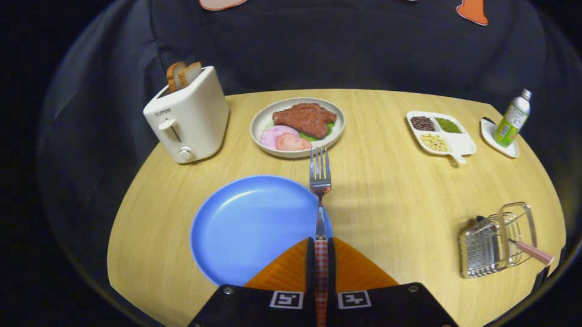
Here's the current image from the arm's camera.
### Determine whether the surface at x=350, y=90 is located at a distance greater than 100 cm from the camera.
No

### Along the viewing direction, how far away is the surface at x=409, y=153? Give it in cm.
Around 32.4 cm

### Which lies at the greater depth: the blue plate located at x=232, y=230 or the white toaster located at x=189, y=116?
The white toaster

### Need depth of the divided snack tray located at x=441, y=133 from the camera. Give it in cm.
Around 32.4 cm

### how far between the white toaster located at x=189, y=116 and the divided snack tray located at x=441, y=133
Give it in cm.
Around 50.2 cm

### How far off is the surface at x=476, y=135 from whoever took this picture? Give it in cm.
Around 32.1 cm

